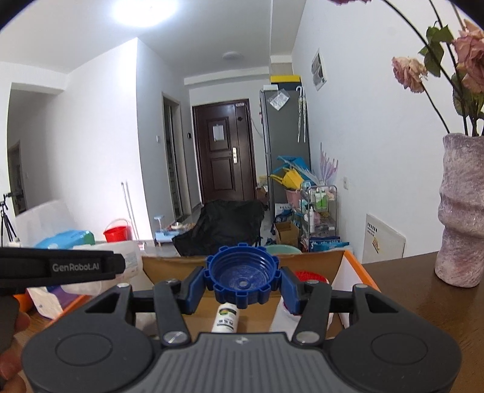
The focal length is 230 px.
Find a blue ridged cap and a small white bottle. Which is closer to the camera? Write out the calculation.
Blue ridged cap: pixel (242, 277), depth ≈ 14.0 cm
Small white bottle: pixel (226, 317), depth ≈ 24.0 cm
Compare the depths: 14.0 < 24.0
Closer: blue ridged cap
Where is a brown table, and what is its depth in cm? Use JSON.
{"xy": [423, 302], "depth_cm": 22.9}
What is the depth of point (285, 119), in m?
2.549
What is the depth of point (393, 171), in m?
0.861
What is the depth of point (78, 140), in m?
2.291
